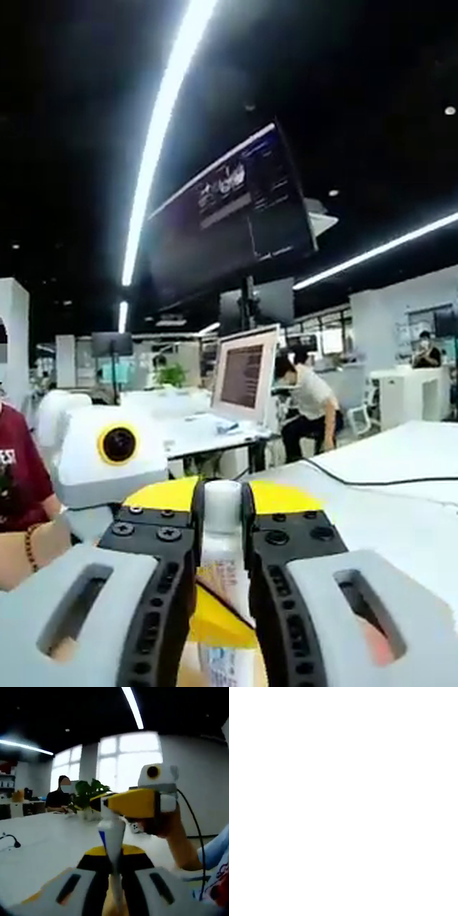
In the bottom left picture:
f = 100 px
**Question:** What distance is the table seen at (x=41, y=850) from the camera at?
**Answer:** Around 290 mm.

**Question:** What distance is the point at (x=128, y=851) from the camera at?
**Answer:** Around 87 mm.

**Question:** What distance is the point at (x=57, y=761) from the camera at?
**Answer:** Around 3361 mm.

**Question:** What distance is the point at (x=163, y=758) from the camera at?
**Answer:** Around 2039 mm.

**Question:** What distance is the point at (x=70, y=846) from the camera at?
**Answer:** Around 374 mm.

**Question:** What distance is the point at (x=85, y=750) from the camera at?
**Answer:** Around 2842 mm.

